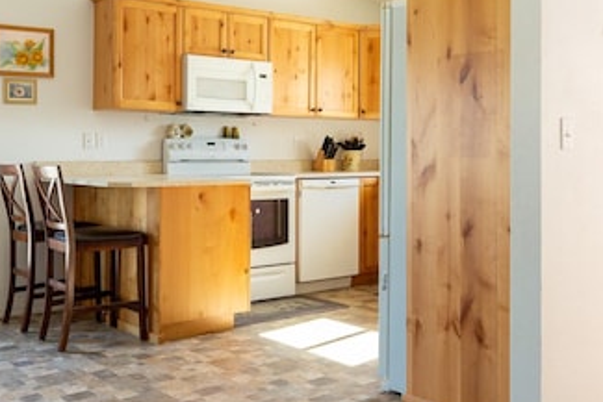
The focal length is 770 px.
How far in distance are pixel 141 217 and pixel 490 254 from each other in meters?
2.16

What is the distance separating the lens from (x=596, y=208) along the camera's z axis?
277 cm

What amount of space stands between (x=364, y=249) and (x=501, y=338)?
10.6ft

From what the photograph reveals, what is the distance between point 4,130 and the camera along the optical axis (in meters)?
4.73

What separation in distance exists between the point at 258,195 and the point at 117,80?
1246 mm

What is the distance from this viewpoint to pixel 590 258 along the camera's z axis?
108 inches

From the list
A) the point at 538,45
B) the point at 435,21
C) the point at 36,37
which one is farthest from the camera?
the point at 36,37

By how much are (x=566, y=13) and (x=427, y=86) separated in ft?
2.05

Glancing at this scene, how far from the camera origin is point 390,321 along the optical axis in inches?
132

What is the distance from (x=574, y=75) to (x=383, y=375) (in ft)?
5.03

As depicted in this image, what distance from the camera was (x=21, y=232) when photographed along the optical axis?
14.9ft

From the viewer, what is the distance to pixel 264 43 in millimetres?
5631

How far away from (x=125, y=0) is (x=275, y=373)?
2.60m

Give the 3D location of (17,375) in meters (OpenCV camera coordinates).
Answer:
(-1.31, 0.80, 3.57)

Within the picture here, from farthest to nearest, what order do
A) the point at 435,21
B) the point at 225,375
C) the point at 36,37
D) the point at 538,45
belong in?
the point at 36,37 > the point at 225,375 > the point at 435,21 > the point at 538,45

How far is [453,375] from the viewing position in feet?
9.85

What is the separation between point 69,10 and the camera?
492cm

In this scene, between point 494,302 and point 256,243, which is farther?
point 256,243

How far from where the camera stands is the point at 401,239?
129 inches

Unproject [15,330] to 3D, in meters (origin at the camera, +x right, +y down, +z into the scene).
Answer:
(-1.65, 0.74, 4.44)

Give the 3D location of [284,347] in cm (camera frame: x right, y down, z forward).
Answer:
(-9, 77, 414)

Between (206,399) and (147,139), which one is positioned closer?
(206,399)

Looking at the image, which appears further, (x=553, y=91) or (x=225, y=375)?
(x=225, y=375)
